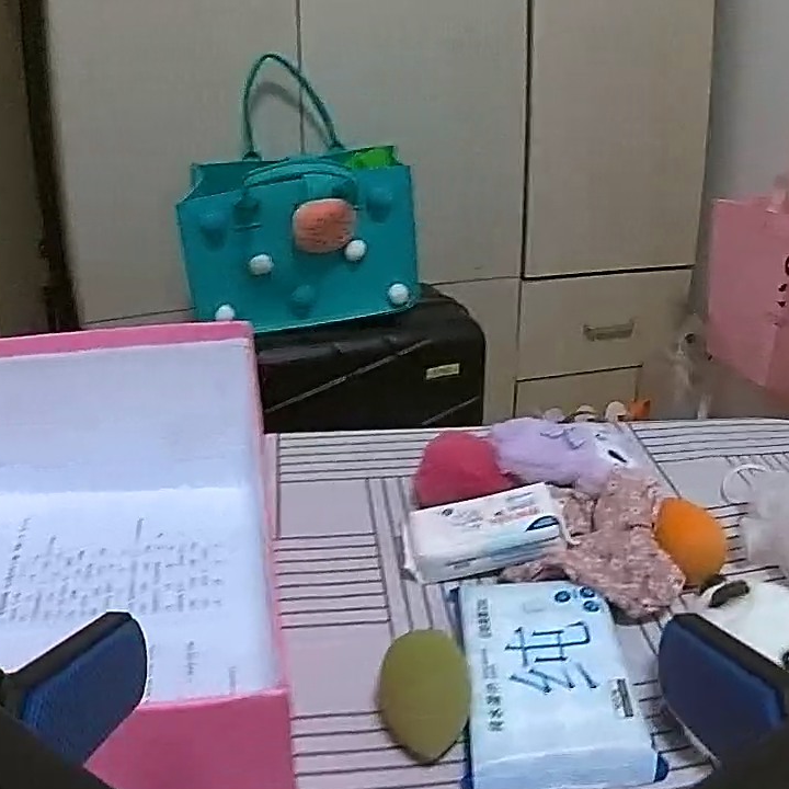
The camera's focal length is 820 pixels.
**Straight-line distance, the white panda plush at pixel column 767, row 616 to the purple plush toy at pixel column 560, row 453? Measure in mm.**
187 mm.

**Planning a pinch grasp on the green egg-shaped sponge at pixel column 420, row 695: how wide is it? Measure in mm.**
38 mm.

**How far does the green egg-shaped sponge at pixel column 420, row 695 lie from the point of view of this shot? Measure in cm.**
32.2 cm.

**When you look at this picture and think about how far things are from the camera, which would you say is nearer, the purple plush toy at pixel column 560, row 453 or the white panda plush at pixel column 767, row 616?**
The white panda plush.

